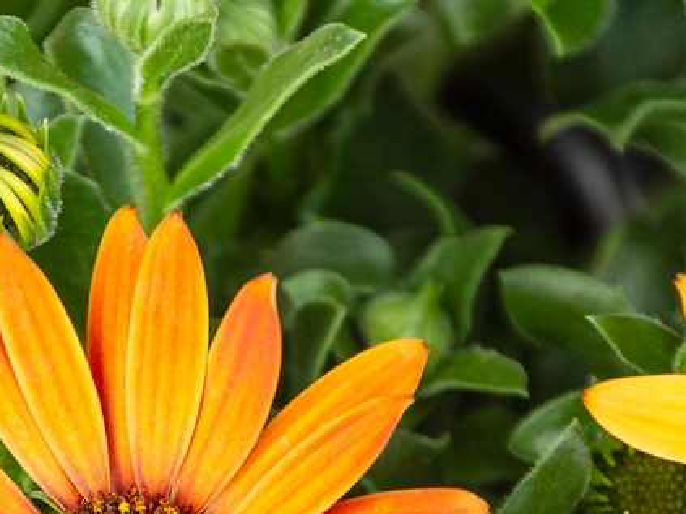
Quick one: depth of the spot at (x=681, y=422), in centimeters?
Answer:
roughly 17.2 cm
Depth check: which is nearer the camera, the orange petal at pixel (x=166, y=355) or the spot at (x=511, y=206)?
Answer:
the orange petal at pixel (x=166, y=355)
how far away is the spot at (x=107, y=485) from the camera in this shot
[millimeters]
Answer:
roughly 187 mm
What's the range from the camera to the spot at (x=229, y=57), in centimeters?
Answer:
roughly 19.4 cm
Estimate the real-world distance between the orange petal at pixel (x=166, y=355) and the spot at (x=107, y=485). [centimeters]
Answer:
roughly 2.0 cm
